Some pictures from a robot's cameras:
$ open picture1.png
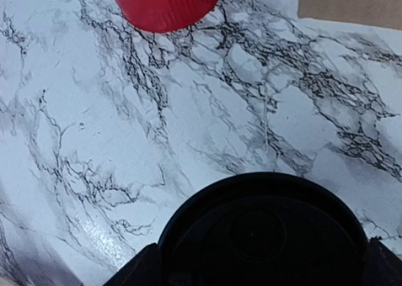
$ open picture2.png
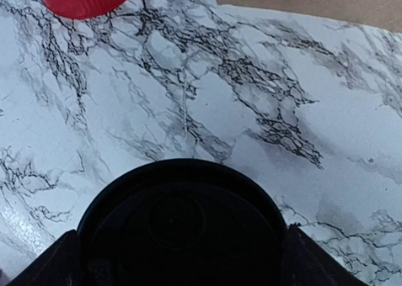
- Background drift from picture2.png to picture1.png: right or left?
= right
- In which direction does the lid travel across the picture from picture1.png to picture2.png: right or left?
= left
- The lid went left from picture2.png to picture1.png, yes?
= no
